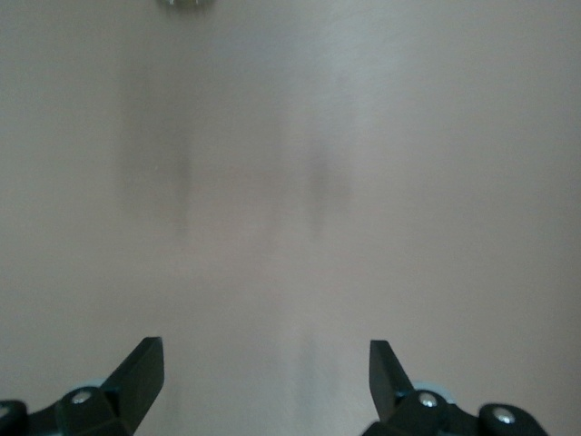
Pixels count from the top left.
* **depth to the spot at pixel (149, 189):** 25 centimeters
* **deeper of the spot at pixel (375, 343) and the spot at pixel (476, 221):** The spot at pixel (476, 221)
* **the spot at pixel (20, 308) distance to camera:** 25 centimeters
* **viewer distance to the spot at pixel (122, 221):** 25 centimeters
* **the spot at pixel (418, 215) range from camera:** 25 centimeters
